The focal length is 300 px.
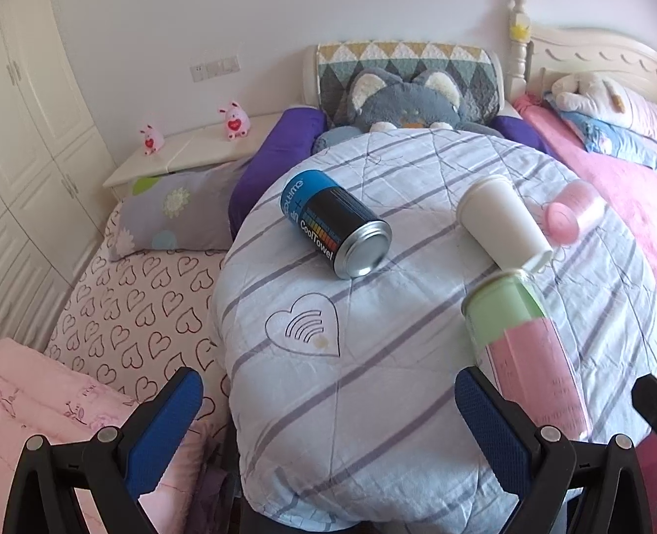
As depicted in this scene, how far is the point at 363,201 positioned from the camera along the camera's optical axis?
36.3 centimetres

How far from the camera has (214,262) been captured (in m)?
0.94

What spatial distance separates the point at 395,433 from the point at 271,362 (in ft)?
0.37

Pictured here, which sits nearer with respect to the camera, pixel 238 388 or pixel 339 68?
pixel 238 388

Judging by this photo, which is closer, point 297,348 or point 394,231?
point 297,348

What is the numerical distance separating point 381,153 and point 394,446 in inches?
15.46

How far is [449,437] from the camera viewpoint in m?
0.18

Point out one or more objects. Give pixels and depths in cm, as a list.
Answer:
- pink cup (573, 216): 24.4 cm
- white paper cup (501, 226): 24.5 cm
- grey plush toy (403, 105): 84.3 cm
- heart-print bed (137, 302): 88.3 cm
- blue-black can (334, 224): 25.8 cm
- patterned cushion (408, 63): 87.5 cm

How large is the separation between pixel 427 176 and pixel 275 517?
0.47m

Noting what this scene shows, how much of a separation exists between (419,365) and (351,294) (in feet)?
0.29

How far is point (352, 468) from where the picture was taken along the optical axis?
17.9cm

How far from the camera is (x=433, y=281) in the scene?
0.889 feet

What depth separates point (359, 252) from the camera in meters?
0.26

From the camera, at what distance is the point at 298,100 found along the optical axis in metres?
1.12

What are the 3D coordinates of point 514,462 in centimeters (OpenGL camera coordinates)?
(5.2, -5.3, -5.9)

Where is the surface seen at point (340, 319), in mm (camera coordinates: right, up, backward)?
(10, -45, -256)

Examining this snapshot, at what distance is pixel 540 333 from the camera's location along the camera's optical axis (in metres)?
0.16

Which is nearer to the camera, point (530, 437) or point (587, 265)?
point (530, 437)
